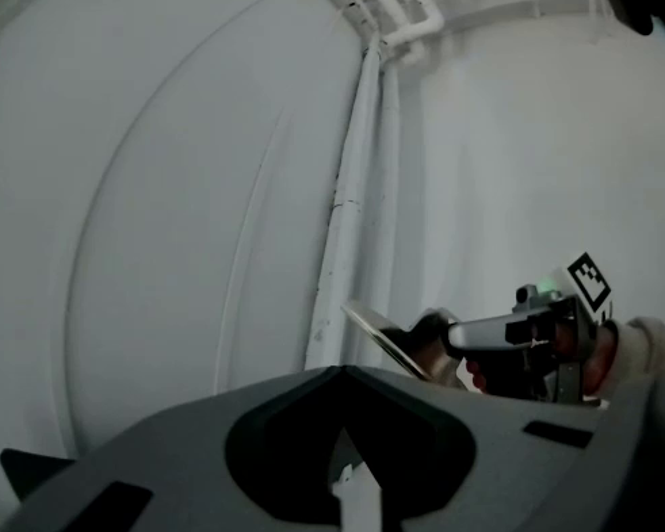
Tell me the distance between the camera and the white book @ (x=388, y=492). This photo doesn't show any white book.
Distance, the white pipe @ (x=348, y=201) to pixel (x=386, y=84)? Best guess: 964 mm.
